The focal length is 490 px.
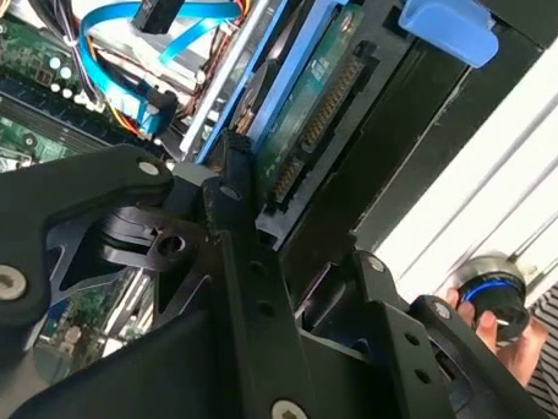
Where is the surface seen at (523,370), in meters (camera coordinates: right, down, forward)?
(0.226, 0.150, 0.466)

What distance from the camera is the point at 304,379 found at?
72 millimetres

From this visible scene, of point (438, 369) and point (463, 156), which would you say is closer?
point (438, 369)

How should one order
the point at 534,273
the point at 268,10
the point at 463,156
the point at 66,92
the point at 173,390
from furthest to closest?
the point at 534,273 > the point at 463,156 > the point at 66,92 > the point at 268,10 > the point at 173,390

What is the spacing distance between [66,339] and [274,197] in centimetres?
39.2

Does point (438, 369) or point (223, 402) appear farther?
point (438, 369)

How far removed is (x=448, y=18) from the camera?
0.100m

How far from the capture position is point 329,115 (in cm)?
11.5

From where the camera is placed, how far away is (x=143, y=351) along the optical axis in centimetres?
7.0

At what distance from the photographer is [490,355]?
0.112m

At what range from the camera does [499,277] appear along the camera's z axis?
1.479ft

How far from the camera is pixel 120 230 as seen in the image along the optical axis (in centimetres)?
10.2

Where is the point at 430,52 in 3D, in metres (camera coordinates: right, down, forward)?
(0.032, -0.034, 0.107)

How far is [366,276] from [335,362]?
0.114 ft

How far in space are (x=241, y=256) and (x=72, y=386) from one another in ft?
0.131

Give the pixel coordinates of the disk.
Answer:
[323, 90]

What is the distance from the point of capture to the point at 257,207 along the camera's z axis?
0.409 ft

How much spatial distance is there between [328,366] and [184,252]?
0.132ft
